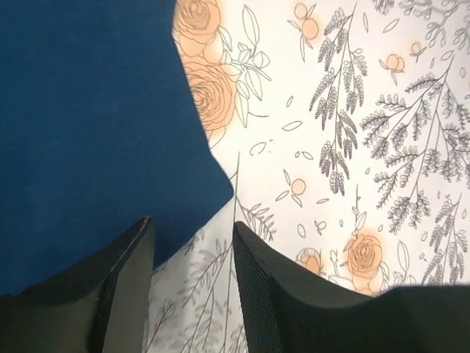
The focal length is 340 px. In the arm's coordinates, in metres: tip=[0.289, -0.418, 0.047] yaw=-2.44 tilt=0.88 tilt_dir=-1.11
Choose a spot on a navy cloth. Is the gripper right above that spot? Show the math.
Navy cloth: pixel (63, 131)
Going straight down, the gripper lands at: (178, 220)
Error right in the picture ≈ -0.055 m
Error up in the picture ≈ 0.042 m
Picture right, in the arm's axes = (cos(yaw), sin(yaw)) = (cos(-2.44), sin(-2.44)) = (-0.764, -0.645)
Picture up, in the arm's axes = (-sin(yaw), cos(yaw)) = (0.645, -0.764)
Move = error right × picture right + error up × picture up = -0.055 × (-0.764, -0.645) + 0.042 × (0.645, -0.764) = (0.069, 0.003) m
New position = tip + move = (0.289, -0.418) + (0.069, 0.003) = (0.358, -0.415) m
Distance to move = √(0.069² + 0.003²) = 0.069 m
Lined up (within 0.02 m)? 0.069 ≥ 0.02, so no
